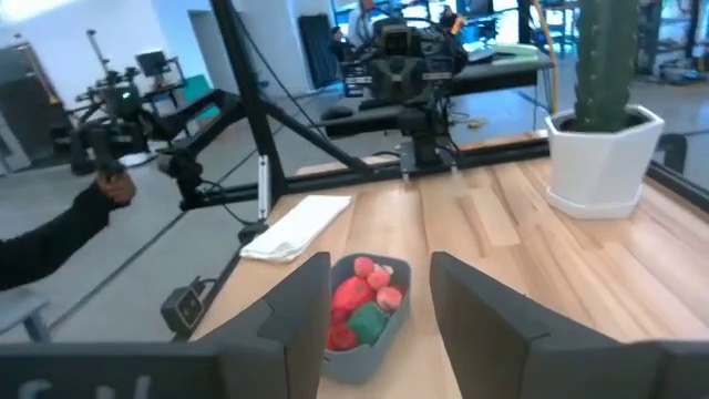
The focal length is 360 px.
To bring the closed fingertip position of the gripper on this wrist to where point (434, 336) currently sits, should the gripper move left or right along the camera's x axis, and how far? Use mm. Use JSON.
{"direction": "right", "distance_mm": 84}

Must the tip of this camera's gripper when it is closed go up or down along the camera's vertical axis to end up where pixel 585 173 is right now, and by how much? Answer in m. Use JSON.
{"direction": "up", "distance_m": 0.058}

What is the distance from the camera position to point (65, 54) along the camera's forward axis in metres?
4.70

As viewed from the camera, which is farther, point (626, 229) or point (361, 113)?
point (361, 113)

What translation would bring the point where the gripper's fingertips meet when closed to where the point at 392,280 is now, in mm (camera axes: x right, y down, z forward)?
(40, 82, 342)

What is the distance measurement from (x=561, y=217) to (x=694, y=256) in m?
0.16

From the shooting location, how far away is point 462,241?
0.56m

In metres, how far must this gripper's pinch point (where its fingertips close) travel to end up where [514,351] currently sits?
0.05

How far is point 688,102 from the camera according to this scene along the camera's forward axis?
3130 mm

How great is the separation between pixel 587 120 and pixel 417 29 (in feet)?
1.01

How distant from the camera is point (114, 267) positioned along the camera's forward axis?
2.60 m

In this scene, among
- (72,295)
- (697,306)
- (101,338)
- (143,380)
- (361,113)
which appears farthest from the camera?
(72,295)

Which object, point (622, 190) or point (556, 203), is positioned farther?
point (556, 203)

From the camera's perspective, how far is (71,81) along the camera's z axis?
4.81 metres

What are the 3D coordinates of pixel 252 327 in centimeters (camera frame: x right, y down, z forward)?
(-1.7, 2.2, 6.1)

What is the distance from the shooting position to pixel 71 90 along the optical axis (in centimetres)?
483.5

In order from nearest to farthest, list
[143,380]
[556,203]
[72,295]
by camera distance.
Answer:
[143,380]
[556,203]
[72,295]

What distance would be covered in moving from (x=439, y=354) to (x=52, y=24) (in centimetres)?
625.3

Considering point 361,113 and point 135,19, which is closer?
point 361,113

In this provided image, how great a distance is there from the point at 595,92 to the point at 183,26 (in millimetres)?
6001

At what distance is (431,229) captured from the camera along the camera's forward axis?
2.014 ft

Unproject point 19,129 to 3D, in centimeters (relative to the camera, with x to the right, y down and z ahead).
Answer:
(-436.3, -94.0, 467.3)

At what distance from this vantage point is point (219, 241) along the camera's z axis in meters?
2.63

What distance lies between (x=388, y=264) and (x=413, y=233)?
0.16 metres

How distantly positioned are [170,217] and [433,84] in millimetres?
3196

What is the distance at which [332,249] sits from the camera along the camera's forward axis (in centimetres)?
62.1

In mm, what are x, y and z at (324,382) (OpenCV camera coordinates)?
(-30, 196, 386)
